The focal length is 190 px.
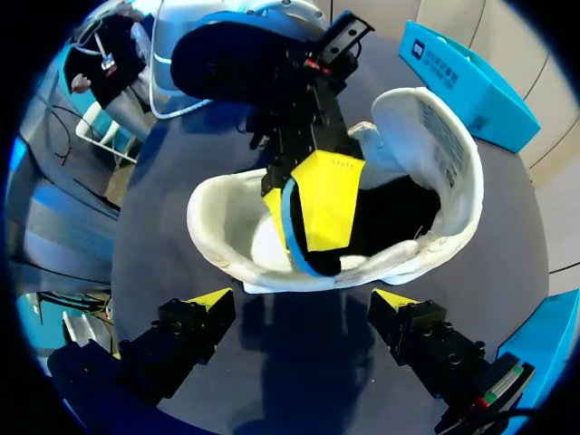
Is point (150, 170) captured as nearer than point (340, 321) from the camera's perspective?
No

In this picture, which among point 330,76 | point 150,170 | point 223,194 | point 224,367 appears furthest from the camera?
point 150,170

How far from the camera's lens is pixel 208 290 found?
0.187 metres

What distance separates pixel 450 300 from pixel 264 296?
8.80 inches

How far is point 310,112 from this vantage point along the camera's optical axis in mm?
76

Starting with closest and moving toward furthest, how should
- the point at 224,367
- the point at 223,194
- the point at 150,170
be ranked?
the point at 223,194, the point at 224,367, the point at 150,170

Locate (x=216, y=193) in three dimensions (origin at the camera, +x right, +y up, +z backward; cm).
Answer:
(-4.8, 1.6, -9.6)

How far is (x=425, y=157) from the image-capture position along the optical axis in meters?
0.086

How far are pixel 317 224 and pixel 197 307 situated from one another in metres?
0.063

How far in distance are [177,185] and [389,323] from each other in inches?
11.56

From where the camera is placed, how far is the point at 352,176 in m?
0.077

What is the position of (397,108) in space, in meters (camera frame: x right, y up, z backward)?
(0.046, 0.056, -0.072)

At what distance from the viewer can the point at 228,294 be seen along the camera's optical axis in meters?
0.095

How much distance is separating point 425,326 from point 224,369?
0.211 meters

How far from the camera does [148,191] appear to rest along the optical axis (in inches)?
9.17

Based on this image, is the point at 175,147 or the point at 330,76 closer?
the point at 330,76

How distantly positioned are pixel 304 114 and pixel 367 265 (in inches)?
3.17

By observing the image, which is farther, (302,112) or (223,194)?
(223,194)

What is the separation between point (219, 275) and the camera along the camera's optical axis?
19.2 cm

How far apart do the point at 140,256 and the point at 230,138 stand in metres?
0.224

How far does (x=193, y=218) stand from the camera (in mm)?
84

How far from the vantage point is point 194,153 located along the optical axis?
0.814 feet

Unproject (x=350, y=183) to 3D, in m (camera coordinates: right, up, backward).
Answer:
(0.020, 0.017, -0.077)
